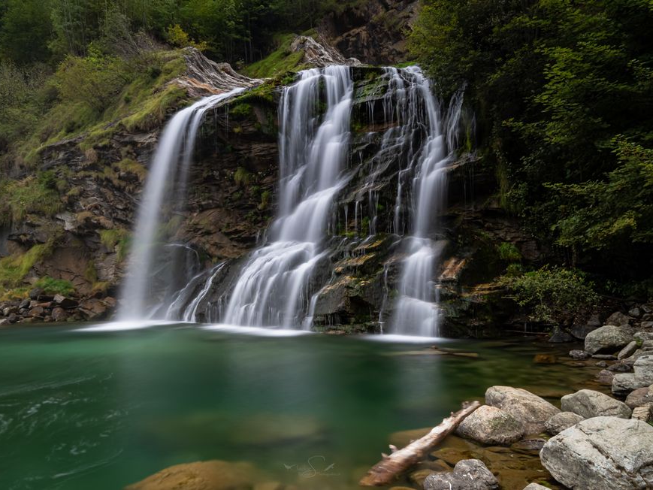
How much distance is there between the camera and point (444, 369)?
7.44 meters

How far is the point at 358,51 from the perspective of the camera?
3380cm

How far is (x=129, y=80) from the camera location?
983 inches

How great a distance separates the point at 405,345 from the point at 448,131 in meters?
9.15

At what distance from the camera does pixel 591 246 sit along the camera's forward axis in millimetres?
8980

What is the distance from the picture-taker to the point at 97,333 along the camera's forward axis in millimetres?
13759

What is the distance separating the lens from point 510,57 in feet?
45.7

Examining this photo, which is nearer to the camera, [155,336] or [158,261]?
[155,336]

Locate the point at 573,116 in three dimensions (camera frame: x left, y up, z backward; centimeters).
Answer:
(-571, 298, -970)

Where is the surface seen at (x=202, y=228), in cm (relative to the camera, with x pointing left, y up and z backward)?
(599, 81, -1951)

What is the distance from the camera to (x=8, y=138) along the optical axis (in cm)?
2711

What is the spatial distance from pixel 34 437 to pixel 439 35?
16.6 meters

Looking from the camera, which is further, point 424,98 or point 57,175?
point 57,175

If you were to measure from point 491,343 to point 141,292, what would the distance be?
15105 millimetres

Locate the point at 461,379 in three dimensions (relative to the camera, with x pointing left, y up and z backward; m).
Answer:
(-2.19, -2.20, -6.79)

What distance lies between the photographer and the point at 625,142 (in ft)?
25.8

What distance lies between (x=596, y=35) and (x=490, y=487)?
992 centimetres

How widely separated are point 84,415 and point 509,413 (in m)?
5.47

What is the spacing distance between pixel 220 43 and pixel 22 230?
22158 mm

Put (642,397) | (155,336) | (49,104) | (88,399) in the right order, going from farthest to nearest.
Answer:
(49,104), (155,336), (88,399), (642,397)

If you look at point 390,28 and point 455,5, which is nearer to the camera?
point 455,5

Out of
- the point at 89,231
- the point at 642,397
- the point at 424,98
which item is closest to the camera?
the point at 642,397

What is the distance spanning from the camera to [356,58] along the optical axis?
107 ft
